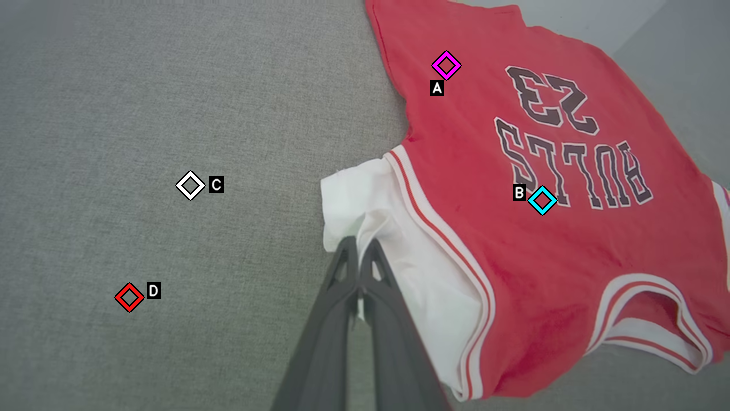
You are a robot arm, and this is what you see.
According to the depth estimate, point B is 20.6 cm from the camera.
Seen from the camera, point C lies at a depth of 17.1 cm.
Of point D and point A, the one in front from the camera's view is point D.
